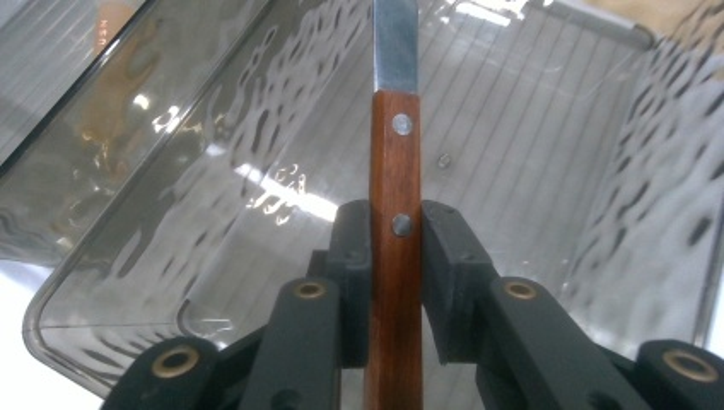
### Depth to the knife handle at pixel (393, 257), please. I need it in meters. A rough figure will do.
Its depth is about 0.09 meters.

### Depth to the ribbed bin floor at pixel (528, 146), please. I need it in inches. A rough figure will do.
Estimated at 7 inches.

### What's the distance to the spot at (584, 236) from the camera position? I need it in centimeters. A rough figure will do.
The camera is 17 centimeters from the spot at (584, 236).

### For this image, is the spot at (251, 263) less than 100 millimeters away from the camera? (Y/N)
N.

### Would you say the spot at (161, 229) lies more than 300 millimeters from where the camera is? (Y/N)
N.

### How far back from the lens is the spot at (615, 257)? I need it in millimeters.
141 millimeters or so.

